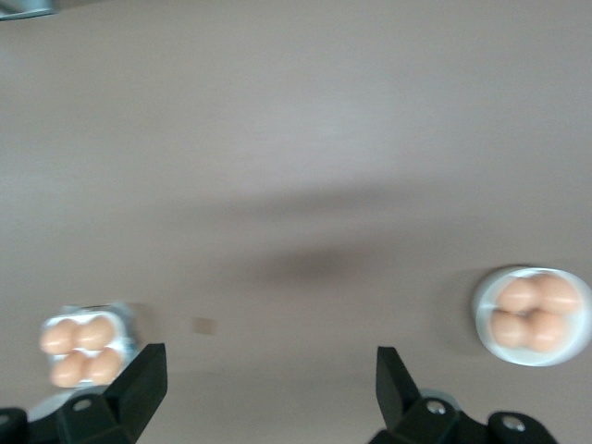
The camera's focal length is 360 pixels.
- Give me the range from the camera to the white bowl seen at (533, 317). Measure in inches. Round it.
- Its depth is about 16 inches.
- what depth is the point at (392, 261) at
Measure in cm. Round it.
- About 45 centimetres.
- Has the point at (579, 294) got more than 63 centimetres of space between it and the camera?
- no
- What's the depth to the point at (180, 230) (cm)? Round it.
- Around 47 centimetres.
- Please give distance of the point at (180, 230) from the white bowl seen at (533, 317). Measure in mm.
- My estimate is 445 millimetres.
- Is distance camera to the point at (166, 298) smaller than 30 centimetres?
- no
